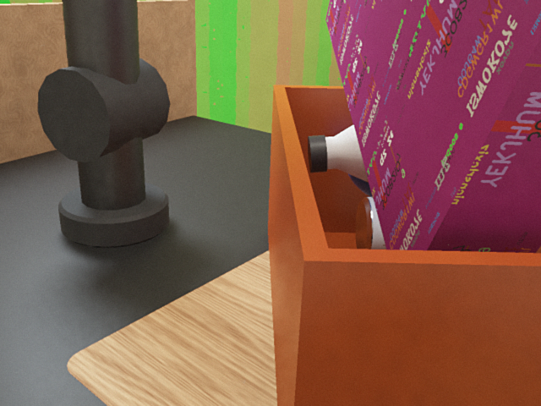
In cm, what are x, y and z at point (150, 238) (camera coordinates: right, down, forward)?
(-13.6, 4.0, 59.5)

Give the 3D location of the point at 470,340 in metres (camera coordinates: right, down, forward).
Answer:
(0.087, 0.060, 0.235)

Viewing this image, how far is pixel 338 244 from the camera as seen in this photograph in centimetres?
59.6

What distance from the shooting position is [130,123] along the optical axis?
1.781 ft

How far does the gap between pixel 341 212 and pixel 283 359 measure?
0.314 metres

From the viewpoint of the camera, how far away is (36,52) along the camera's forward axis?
2.670 feet

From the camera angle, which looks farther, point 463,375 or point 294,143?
point 294,143

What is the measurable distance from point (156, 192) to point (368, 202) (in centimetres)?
25.2

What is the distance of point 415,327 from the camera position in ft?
0.760

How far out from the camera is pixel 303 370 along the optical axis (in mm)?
239

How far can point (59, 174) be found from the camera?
776 mm

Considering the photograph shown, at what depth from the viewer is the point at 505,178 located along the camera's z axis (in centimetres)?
22.5

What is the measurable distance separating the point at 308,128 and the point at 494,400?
0.374 meters

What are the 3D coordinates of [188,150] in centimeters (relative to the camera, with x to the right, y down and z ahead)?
(-14.0, -8.9, 90.2)

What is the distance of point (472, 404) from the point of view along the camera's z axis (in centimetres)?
24.9

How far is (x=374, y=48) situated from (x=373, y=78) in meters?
0.020

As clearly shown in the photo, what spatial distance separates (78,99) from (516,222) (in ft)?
1.381

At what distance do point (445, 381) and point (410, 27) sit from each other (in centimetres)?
18.1

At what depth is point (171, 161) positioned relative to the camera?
2.790ft
